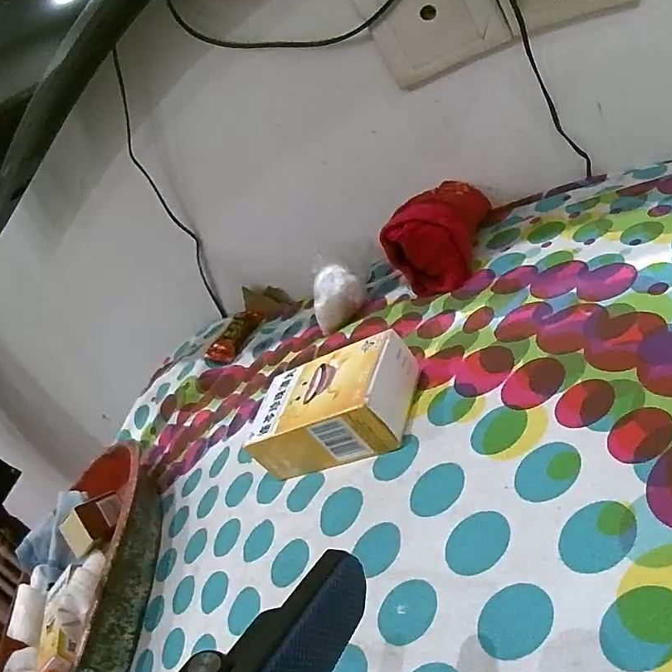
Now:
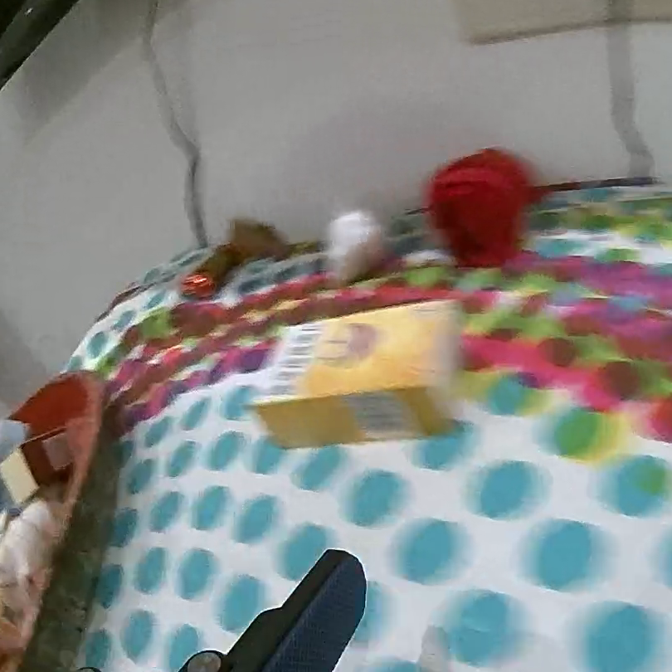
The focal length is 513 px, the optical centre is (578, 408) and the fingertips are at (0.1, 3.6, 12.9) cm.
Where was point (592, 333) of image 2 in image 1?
[528, 336]
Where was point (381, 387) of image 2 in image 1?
[335, 415]
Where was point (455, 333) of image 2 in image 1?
[401, 358]
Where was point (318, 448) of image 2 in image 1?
[302, 476]
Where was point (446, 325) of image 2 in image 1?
[385, 352]
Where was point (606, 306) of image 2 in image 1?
[542, 308]
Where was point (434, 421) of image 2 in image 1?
[384, 438]
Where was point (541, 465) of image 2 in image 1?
[466, 464]
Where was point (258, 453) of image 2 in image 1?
[260, 487]
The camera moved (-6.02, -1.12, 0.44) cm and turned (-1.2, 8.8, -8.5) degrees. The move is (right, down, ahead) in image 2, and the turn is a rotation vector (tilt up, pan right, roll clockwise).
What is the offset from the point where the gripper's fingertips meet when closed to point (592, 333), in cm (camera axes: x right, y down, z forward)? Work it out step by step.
In image 1: (528, 336)
Lens distortion: small
Corrected for the turn = (528, 336) rotated by (1.2, -8.8, 8.5) degrees = (459, 310)
Parallax in x = 459 - 592 = -133 px
Pixels from centre = 459 - 578 = -119 px
Depth = (focal length · move right - pixels from centre · move ahead) / parallax = (513 · (-6.02) - (-119) · 0.44) / (-133) = (-3088.26 - (-52.36)) / (-133) = -3035.9 / (-133) = 22.8 cm
Right of the camera = (x - centre x) · depth / focal length = (592 - 578) · 22.8 / 513 = 0.6 cm
Down from the camera = (y - centre y) · depth / focal length = (333 - 408) · 22.8 / 513 = -3.3 cm
From the fingertips = (right, down, depth) - fingertips = (0.6, -3.3, 22.8) - (0.1, 3.6, 12.9) = (0.5, -6.9, 9.9) cm
If I closed now, would that point be between the fingertips? no
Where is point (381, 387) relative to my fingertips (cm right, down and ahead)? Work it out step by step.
In image 1: (335, 415)
Lens distortion: too large to triangulate
Depth by eye ≈ 17.6 cm
Right of the camera ≈ -7.1 cm
Down from the camera ≈ -0.7 cm
From the fingertips = (right, down, depth) - fingertips = (-7.1, -0.7, 17.6) - (0.1, 3.6, 12.9) = (-7.2, -4.3, 4.7) cm
If I closed now, would that point be between the fingertips? no
